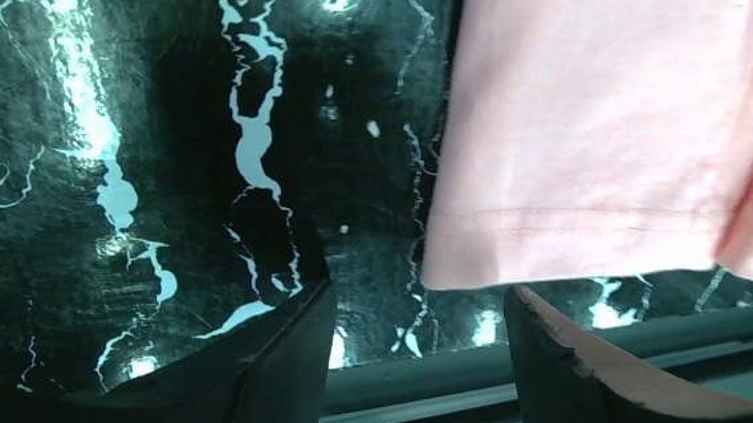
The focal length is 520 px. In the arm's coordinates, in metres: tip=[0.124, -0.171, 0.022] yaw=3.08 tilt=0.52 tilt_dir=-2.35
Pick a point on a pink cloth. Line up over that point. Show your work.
Pink cloth: pixel (650, 117)
Going straight down, the gripper lands at: (403, 275)
Gap right in the picture: about 0.079 m
Gap up in the picture: about 0.045 m
Picture right, in the arm's axes = (cos(yaw), sin(yaw)) = (cos(3.08), sin(3.08)) = (-0.998, 0.062)
Picture up, in the arm's axes = (-sin(yaw), cos(yaw)) = (-0.062, -0.998)
Move = gap right * picture right + gap up * picture up = 0.079 * (-0.998, 0.062) + 0.045 * (-0.062, -0.998) = (-0.082, -0.040) m
Target = tip + move = (0.124, -0.171) + (-0.082, -0.040) = (0.042, -0.211) m
Distance to move = sqrt((-0.082)^2 + (-0.040)^2) = 0.091 m
Lined up already (within 0.02 m)? 0.091 >= 0.02, so no
